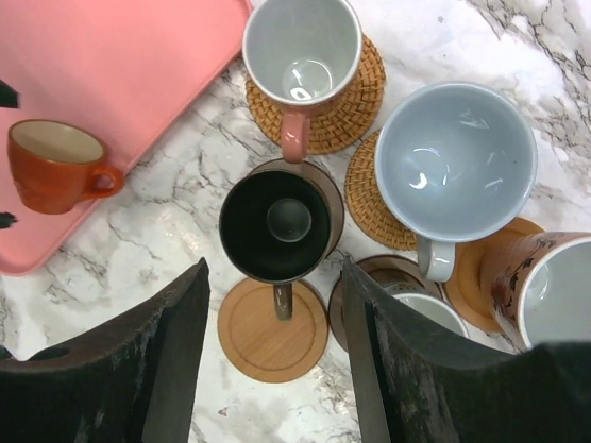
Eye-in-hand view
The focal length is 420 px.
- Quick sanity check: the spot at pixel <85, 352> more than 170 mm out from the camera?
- No
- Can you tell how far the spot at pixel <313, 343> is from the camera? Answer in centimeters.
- 33.3 cm
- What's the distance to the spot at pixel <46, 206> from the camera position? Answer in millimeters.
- 307 mm
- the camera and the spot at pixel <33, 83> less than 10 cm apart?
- No
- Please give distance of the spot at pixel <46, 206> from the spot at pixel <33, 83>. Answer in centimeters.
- 11.6 cm
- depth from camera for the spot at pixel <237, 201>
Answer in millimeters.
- 257 mm
